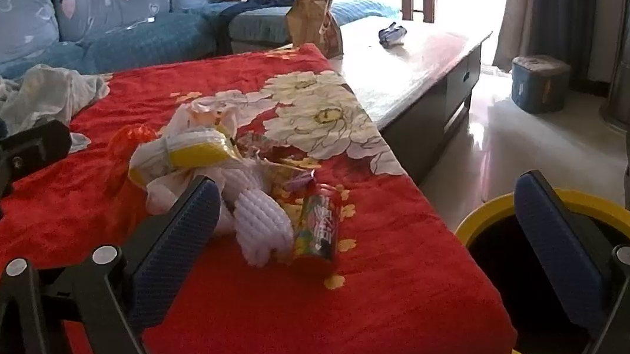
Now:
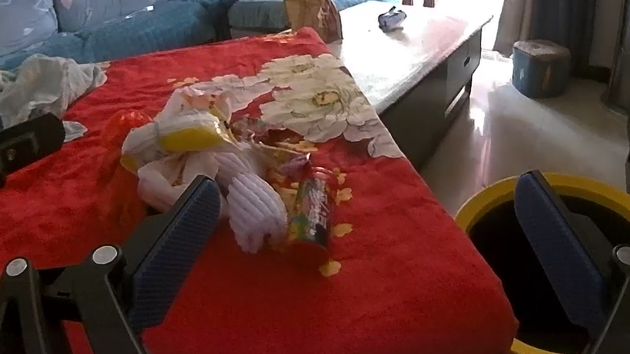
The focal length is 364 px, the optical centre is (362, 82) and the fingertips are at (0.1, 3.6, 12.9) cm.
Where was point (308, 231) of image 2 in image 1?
[314, 246]
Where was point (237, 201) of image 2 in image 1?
[243, 216]
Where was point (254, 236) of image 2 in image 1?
[261, 251]
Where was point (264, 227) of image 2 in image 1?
[270, 242]
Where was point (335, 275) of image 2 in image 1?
[339, 288]
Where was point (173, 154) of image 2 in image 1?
[181, 170]
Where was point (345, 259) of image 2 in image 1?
[349, 273]
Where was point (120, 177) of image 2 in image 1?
[127, 190]
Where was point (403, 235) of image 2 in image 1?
[405, 249]
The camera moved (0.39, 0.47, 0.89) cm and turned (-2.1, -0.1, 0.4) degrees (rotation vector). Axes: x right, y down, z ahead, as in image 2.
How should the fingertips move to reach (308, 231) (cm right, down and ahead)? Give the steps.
In image 1: (314, 246)
Lens distortion: too large to triangulate
Estimated depth ≈ 24.0 cm
Right of the camera ≈ -3.8 cm
Down from the camera ≈ 10.6 cm
From the fingertips = (right, down, depth) − fingertips = (-3.8, 10.6, 24.0) − (0.1, 3.6, 12.9) = (-3.9, 7.0, 11.1) cm
If I closed now, would that point be between the fingertips? no
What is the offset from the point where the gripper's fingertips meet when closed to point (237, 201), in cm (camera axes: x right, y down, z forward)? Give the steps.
In image 1: (243, 216)
Lens distortion: too large to triangulate
Estimated depth ≈ 26.1 cm
Right of the camera ≈ -9.7 cm
Down from the camera ≈ 9.3 cm
From the fingertips = (right, down, depth) − fingertips = (-9.7, 9.3, 26.1) − (0.1, 3.6, 12.9) = (-9.8, 5.7, 13.2) cm
If I closed now, would that point be between the fingertips? no
